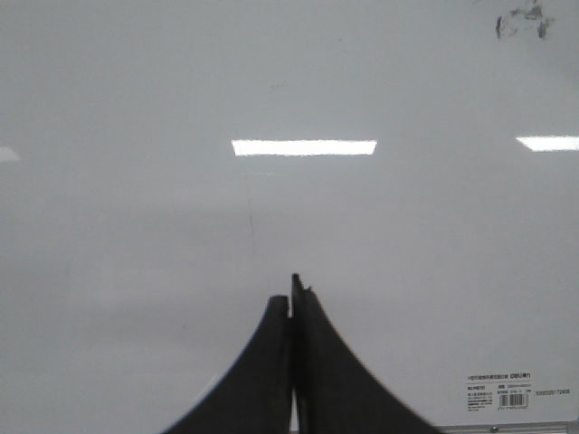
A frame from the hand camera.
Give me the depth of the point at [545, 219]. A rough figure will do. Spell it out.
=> twelve inches
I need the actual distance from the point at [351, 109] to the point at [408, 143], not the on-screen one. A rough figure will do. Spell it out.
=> two inches
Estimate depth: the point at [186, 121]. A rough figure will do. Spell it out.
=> twelve inches
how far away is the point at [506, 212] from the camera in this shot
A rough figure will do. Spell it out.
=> twelve inches
